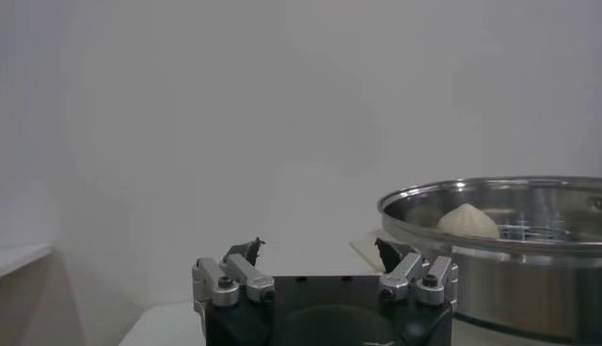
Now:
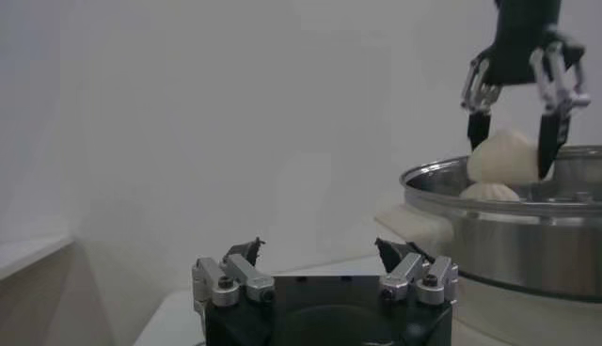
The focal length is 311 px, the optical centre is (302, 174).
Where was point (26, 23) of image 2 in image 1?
[15, 31]
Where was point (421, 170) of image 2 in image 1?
[400, 195]
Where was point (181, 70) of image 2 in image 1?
[169, 82]
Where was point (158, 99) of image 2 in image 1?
[145, 110]
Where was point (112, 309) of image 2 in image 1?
[88, 323]
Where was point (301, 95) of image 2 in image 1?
[289, 111]
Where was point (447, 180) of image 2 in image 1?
[425, 204]
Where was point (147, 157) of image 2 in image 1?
[131, 168]
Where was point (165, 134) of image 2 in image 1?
[150, 146]
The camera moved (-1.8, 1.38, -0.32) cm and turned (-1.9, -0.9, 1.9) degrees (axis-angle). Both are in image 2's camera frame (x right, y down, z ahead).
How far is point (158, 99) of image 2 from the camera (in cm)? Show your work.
Same point in image 1: (145, 110)
Lens distortion: small
With the camera's turn undone = (145, 110) rotated by (1.9, 0.9, -1.9) degrees = (148, 105)
Parallax in x = 148 − 158 = -10 px
Pixels from centre = 148 − 302 = -154 px
Depth = (focal length × move right − pixels from centre × move ahead) / parallax = (311 × (-1.8) − (-154) × (-0.32)) / (-10) = (-559.8 − 49.28) / (-10) = -609.08 / (-10) = 60.9 cm
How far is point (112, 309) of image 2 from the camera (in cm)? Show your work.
Same point in image 1: (88, 323)
Lens distortion: small
With the camera's turn undone = (88, 323) rotated by (1.9, 0.9, -1.9) degrees = (103, 316)
Parallax in x = 103 − 112 = -9 px, too small to triangulate
Depth ≈ 67.6 cm
